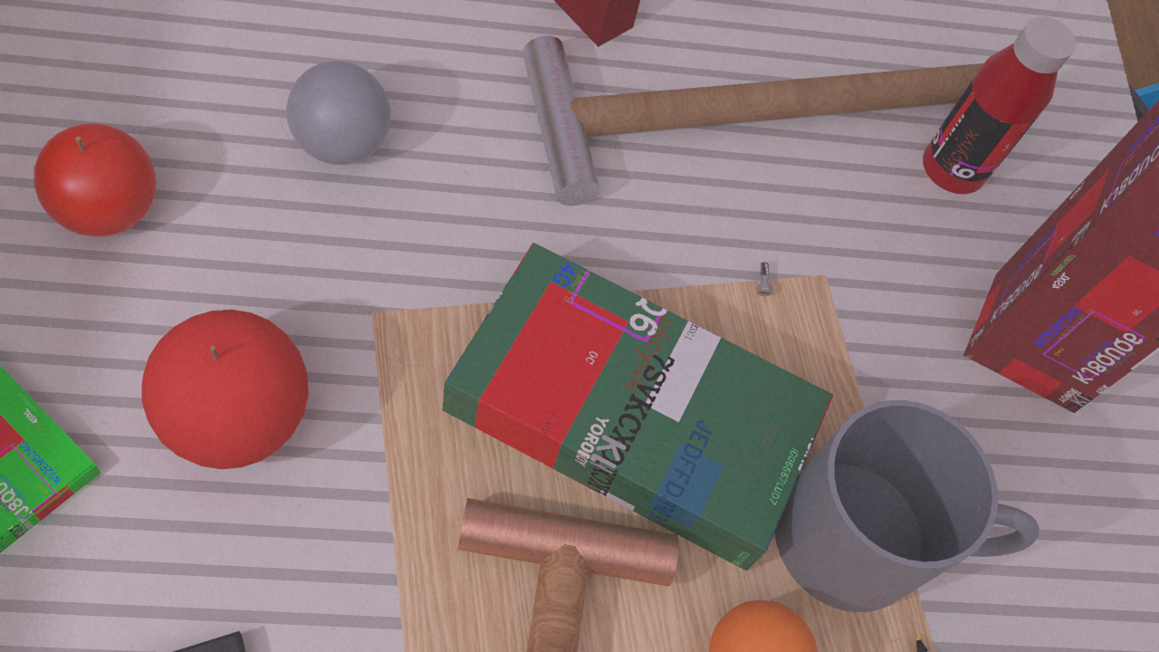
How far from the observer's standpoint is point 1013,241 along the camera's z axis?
731mm

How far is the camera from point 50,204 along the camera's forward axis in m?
0.607

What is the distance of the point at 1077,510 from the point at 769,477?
0.645 ft

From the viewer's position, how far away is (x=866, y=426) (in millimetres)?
585

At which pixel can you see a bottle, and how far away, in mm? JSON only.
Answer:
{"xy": [998, 107], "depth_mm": 669}

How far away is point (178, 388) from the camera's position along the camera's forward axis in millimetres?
540

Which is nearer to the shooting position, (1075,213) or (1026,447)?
(1075,213)

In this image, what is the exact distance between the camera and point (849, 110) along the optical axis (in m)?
0.747

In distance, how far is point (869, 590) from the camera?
569 mm

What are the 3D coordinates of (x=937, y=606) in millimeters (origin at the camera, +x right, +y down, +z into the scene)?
(192, 150, 614)

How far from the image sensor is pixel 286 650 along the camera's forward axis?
0.559 m

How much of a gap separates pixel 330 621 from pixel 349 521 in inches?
2.04

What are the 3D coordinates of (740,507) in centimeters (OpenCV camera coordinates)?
(8.2, 9.2, 58.2)

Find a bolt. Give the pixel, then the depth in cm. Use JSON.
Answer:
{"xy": [764, 281], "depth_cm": 68.4}

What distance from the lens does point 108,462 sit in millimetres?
589

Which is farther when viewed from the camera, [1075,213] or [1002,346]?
[1002,346]

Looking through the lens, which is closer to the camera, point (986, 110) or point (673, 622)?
point (673, 622)

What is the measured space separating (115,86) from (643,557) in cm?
42.3

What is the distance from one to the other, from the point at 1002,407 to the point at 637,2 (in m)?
0.342
